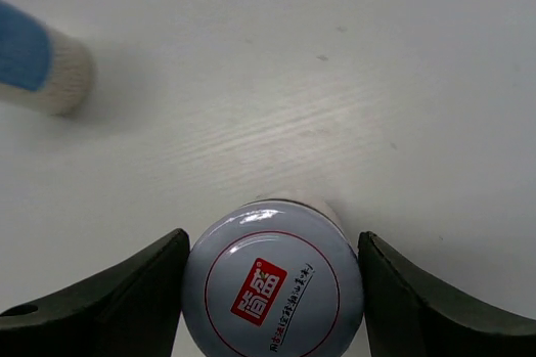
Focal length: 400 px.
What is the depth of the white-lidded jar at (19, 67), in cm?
23.8
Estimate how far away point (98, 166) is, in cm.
28.9
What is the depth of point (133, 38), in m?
0.283
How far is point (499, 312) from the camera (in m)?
0.076
